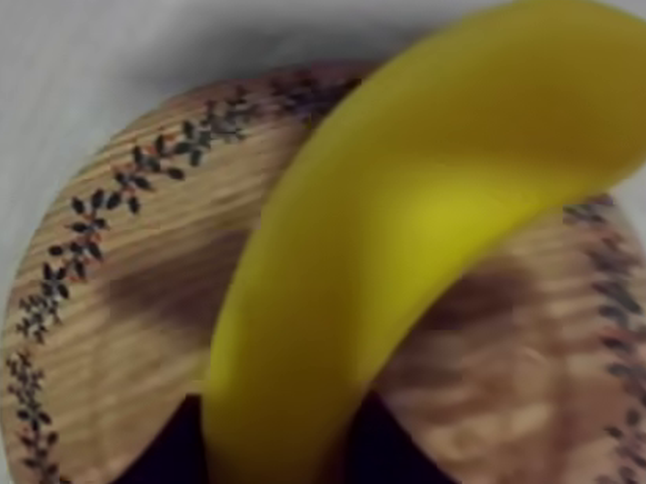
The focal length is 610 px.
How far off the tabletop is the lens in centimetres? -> 25.0 centimeters
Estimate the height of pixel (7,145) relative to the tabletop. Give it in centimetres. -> 0.0 centimeters
